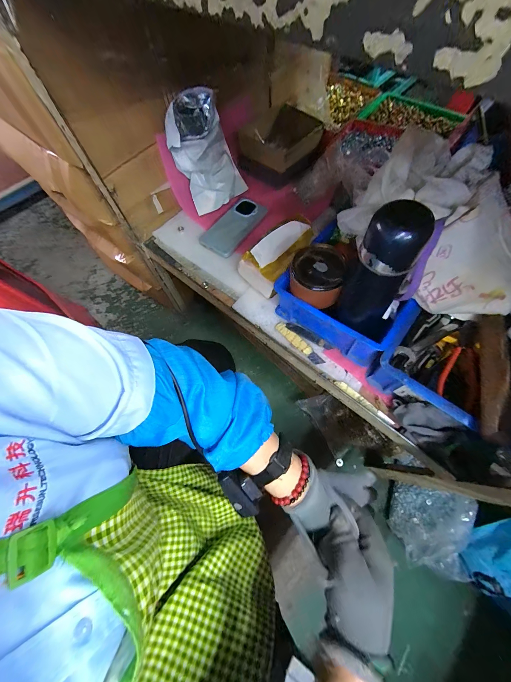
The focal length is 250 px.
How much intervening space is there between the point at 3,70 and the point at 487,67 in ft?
1.856

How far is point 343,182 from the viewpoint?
1.768 feet

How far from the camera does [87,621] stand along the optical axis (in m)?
0.172

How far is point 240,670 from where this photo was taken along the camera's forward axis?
0.960 feet

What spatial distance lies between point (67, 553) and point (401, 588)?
751 millimetres

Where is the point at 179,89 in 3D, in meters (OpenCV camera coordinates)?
(-0.134, -0.444, 0.446)

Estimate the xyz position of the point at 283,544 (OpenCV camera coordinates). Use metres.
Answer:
(0.070, 0.506, 0.626)

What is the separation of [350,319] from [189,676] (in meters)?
0.484

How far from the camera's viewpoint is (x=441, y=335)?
42.2 centimetres

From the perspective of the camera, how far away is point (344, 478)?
14.41 inches

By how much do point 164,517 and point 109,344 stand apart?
0.337 meters

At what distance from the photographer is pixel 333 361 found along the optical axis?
17.50 inches

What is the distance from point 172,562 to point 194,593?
0.173 feet

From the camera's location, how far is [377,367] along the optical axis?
1.364 feet

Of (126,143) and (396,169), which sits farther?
(126,143)

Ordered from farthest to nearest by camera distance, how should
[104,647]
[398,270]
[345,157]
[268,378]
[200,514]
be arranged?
[268,378] > [345,157] > [200,514] > [398,270] > [104,647]

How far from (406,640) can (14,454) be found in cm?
82.1

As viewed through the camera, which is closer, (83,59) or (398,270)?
(398,270)

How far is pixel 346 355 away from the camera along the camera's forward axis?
441 mm

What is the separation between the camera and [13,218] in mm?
1114

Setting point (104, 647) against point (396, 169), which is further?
point (396, 169)

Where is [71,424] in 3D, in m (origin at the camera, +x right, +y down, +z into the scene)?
(-0.141, 0.064, 0.193)

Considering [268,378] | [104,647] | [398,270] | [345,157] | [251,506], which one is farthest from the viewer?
[268,378]
